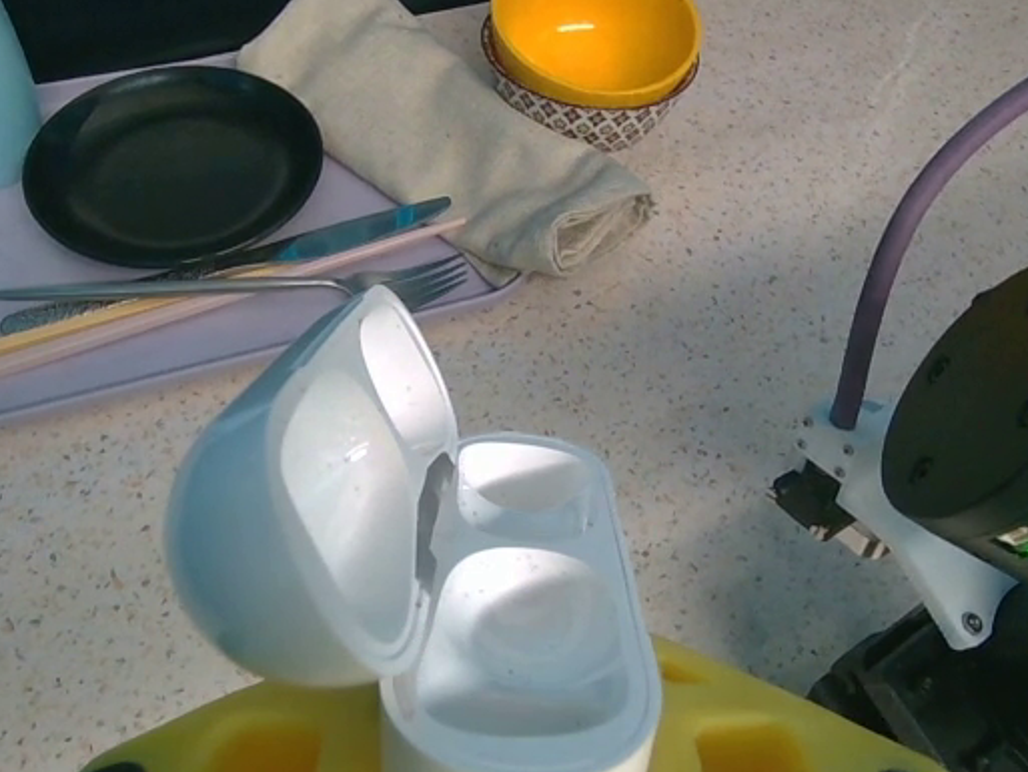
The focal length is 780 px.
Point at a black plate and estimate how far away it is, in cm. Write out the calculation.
Position in the image: (173, 165)
Edge pixels: (26, 203), (317, 126)
Size in pixels = √((317 − 26)² + (203 − 126)²) = 301 px
True size ≈ 15.0 cm
Distance = focal length × true size ÷ size in pixels = 780 × 15.0 ÷ 301 = 38.9 cm
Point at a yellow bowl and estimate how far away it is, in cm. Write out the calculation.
Position in the image: (598, 27)
Edge pixels: (493, 26), (700, 26)
Size in pixels = 700 − 493 = 207 px
True size ≈ 11.0 cm
Distance = focal length × true size ÷ size in pixels = 780 × 11.0 ÷ 207 = 41.4 cm
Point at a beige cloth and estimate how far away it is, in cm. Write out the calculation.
Position in the image: (409, 117)
Edge pixels: (396, 198), (485, 81)
Size in pixels = √((485 − 396)² + (198 − 81)²) = 147 px
True size ≈ 8.0 cm
Distance = focal length × true size ÷ size in pixels = 780 × 8.0 ÷ 147 = 42.4 cm
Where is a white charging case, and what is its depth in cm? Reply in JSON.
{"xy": [351, 546], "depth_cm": 6.3}
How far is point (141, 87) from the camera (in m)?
0.43
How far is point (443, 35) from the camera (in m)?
0.51
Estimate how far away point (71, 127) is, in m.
0.41
